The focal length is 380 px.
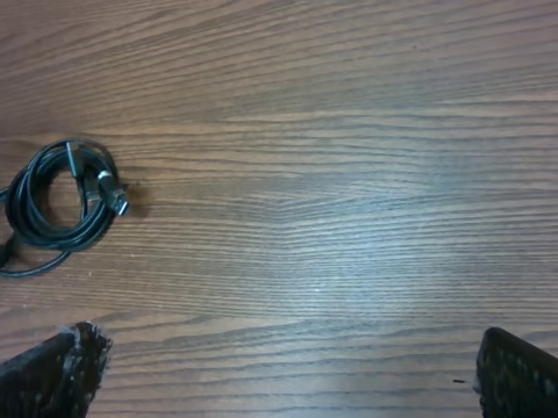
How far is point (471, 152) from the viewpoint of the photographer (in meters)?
0.268

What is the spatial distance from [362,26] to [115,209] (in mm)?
252

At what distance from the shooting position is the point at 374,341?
0.851 feet

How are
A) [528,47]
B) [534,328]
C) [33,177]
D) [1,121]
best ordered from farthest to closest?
1. [1,121]
2. [33,177]
3. [528,47]
4. [534,328]

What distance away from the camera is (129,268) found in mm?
321

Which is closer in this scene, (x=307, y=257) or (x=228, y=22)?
(x=307, y=257)

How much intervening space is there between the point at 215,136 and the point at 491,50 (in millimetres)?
229

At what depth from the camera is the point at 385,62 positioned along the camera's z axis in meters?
0.299

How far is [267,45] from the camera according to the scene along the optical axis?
331mm

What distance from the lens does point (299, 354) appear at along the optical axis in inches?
10.66

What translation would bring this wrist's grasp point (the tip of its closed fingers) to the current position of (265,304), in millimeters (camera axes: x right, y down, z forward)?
(-14, 38, 190)

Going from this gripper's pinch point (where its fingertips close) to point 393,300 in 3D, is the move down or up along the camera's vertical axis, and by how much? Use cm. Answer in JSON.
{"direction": "down", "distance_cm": 3.0}

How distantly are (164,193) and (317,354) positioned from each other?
18.2cm

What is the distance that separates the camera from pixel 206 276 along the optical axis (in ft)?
0.989

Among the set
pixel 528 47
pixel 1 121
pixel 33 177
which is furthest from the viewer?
pixel 1 121

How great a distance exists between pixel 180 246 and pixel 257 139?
0.108 meters

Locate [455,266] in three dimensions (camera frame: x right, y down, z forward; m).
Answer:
(0.122, 0.040, 0.256)

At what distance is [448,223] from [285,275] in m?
0.124

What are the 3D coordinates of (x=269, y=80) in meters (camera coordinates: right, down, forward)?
(-0.008, -0.110, 0.323)

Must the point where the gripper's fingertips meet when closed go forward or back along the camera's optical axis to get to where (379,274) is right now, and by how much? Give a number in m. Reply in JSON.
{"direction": "forward", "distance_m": 0.173}

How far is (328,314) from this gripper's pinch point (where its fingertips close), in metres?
0.184

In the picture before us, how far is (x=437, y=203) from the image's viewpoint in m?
0.267

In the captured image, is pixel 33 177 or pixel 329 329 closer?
pixel 329 329

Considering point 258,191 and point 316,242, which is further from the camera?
point 258,191

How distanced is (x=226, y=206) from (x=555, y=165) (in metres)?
0.244

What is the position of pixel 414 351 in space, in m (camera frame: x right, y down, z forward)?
(0.092, 0.097, 0.252)

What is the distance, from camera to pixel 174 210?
32.1 centimetres
